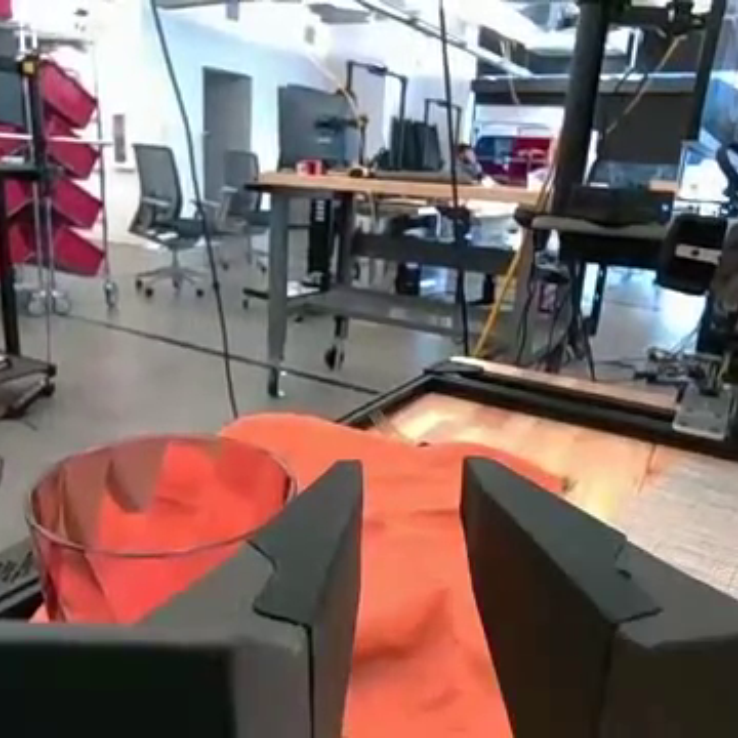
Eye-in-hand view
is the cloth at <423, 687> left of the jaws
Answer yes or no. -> No
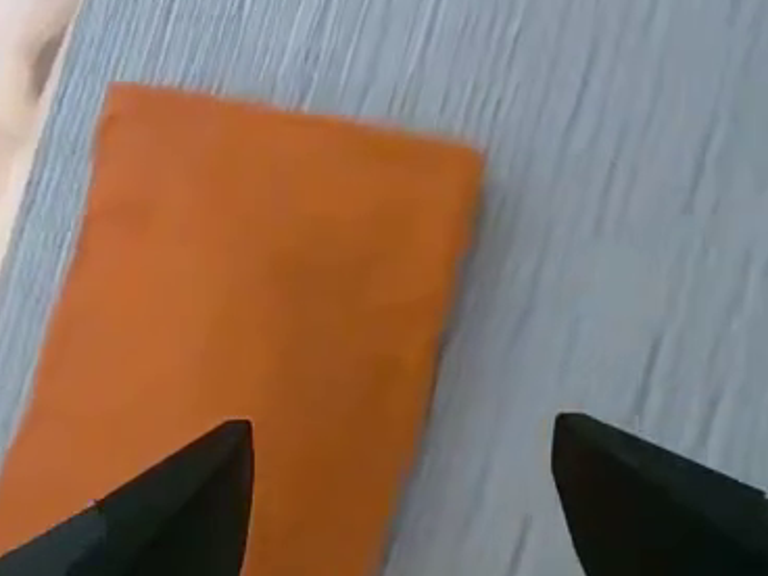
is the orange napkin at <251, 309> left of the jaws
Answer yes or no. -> Yes
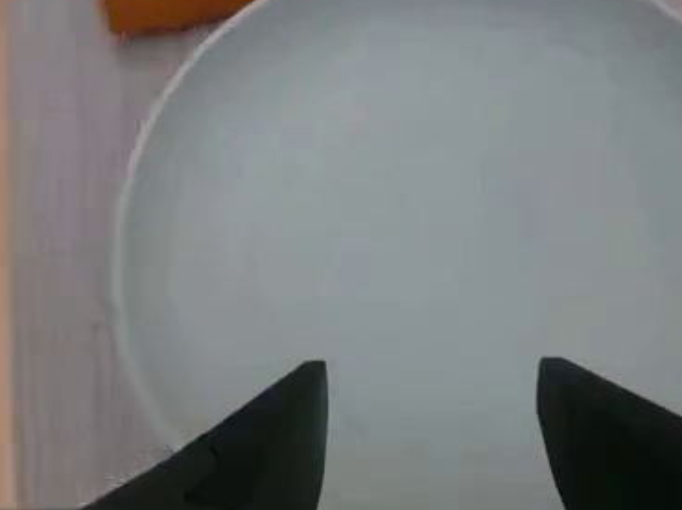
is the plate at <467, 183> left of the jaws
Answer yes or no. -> No
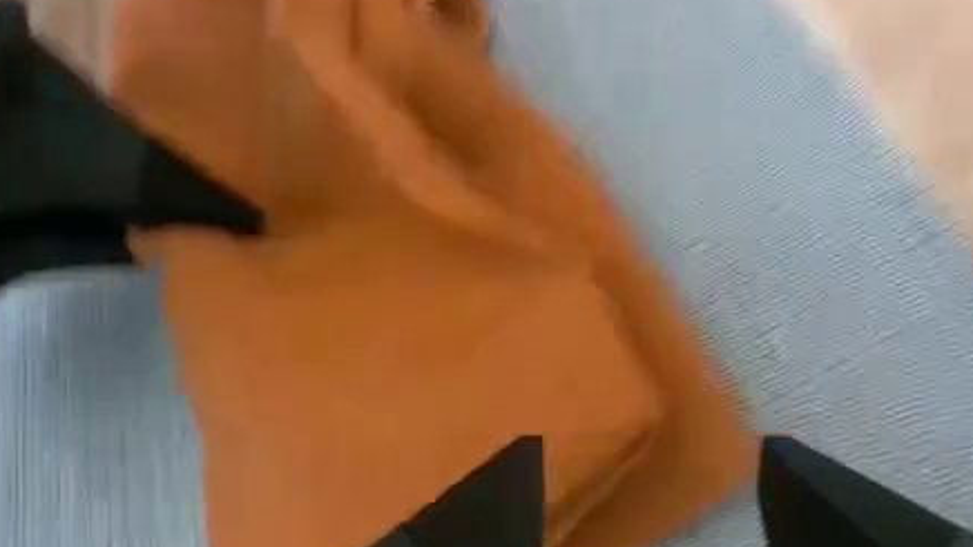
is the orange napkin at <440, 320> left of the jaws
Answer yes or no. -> Yes
